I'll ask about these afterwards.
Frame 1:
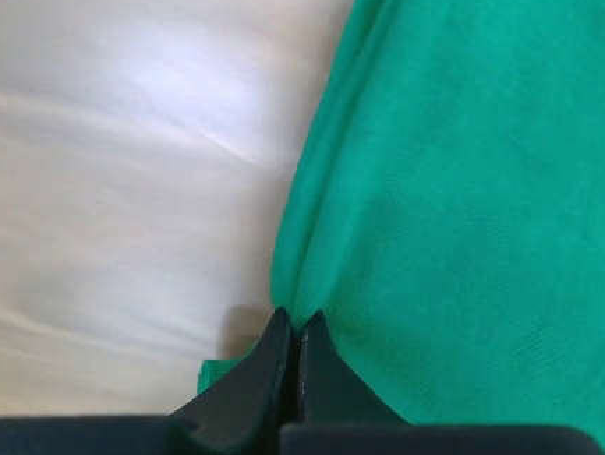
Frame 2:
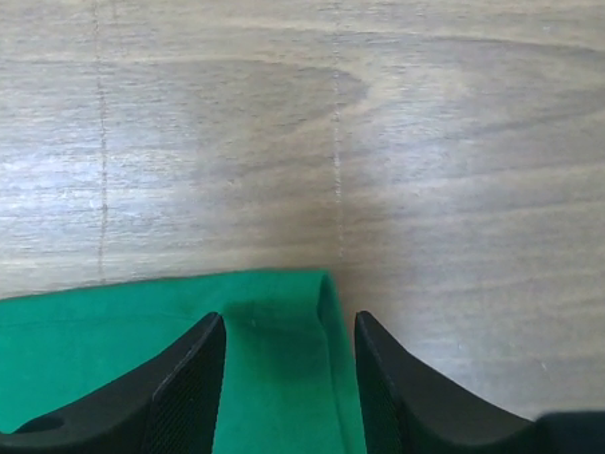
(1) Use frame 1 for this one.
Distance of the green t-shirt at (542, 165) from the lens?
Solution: 0.145 meters
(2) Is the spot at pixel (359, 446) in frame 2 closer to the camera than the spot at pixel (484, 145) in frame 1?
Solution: No
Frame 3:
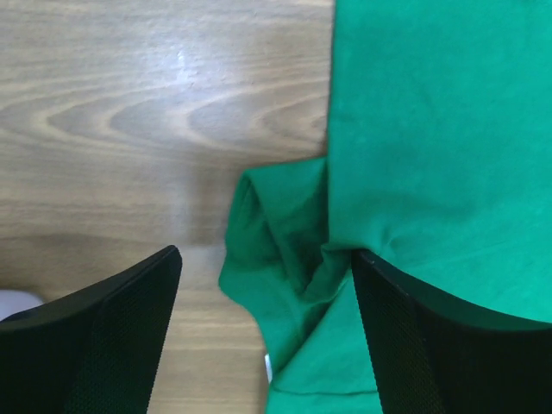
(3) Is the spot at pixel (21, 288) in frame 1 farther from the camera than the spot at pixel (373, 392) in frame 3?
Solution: No
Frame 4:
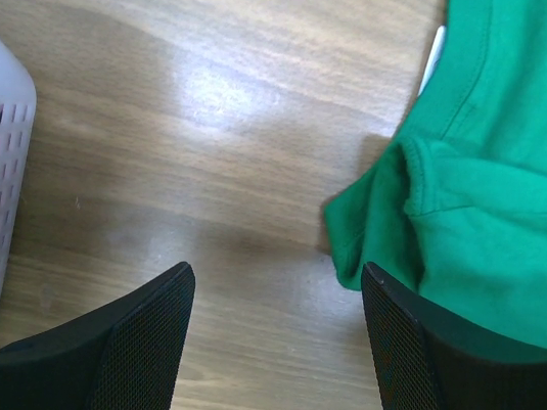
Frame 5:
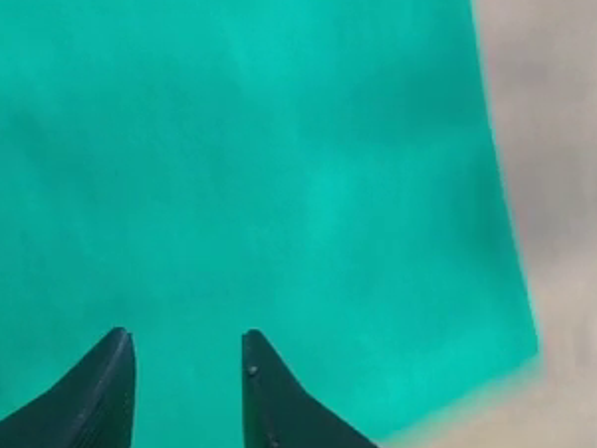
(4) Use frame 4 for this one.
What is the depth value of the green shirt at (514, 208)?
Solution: 0.195 meters
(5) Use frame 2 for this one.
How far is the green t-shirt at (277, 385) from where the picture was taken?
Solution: 0.165 meters
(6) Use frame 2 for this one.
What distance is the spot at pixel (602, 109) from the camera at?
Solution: 0.153 meters
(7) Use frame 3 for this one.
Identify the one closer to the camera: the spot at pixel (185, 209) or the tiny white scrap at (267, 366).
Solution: The spot at pixel (185, 209)
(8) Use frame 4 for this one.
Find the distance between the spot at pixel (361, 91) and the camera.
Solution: 0.185 meters
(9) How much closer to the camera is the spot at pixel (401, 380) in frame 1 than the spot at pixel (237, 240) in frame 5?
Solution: 0.084 meters
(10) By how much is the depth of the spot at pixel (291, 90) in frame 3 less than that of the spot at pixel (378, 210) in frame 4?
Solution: 0.038 meters
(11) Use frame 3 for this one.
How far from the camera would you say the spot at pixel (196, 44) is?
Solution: 0.141 meters
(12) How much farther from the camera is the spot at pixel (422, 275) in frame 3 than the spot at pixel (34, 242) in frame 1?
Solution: 0.027 meters
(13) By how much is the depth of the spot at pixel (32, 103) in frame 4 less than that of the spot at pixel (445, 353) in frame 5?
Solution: 0.141 meters
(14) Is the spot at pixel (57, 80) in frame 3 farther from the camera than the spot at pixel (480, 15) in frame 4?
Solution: No
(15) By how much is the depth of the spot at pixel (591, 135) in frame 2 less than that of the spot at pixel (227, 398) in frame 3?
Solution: 0.063 meters
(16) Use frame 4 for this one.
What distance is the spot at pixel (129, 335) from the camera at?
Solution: 0.091 meters
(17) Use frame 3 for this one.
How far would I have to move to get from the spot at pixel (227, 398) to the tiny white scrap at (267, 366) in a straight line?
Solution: 0.039 meters
